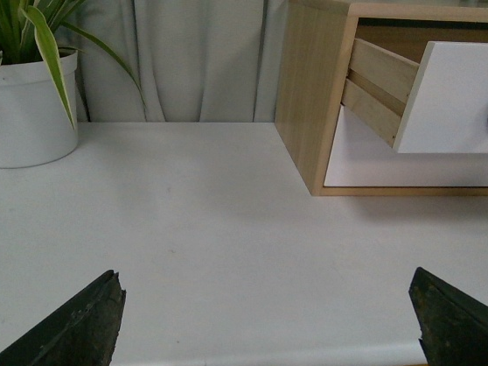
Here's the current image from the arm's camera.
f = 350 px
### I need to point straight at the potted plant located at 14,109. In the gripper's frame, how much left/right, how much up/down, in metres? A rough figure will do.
Left 0.27 metres, then down 0.03 metres.

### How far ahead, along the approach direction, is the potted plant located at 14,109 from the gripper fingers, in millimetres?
349 millimetres.

